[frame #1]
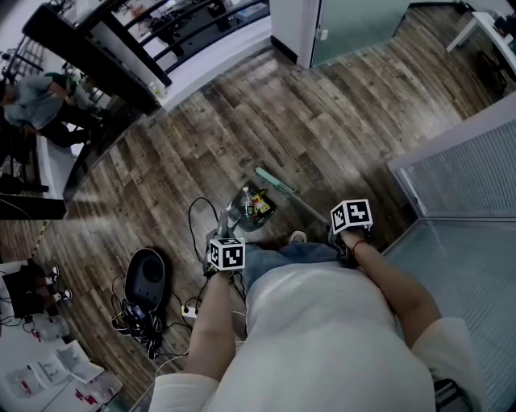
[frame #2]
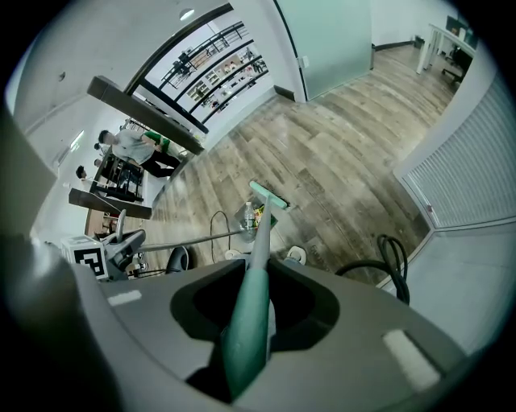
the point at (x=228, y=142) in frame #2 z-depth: 1.111 m
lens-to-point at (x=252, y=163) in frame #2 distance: 0.927 m
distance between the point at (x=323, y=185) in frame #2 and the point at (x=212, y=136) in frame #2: 1.142 m
